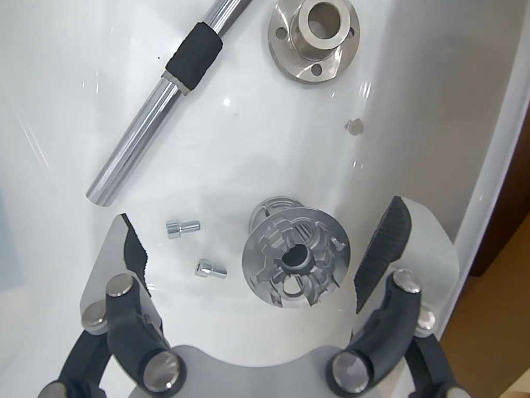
Could you work out the distance between the flanged steel hub near [300, 42] and the ribbed cast-metal hub near [275, 252]?
a: 74 mm
b: 118 mm
Answer: b
Find the true width of the ribbed cast-metal hub near [275, 252].
a: 6 mm
b: 48 mm
c: 12 mm
d: 24 mm
Answer: b
Report the depth value at the flanged steel hub near [300, 42].
a: 146 mm
b: 420 mm
c: 714 mm
d: 247 mm
Answer: a
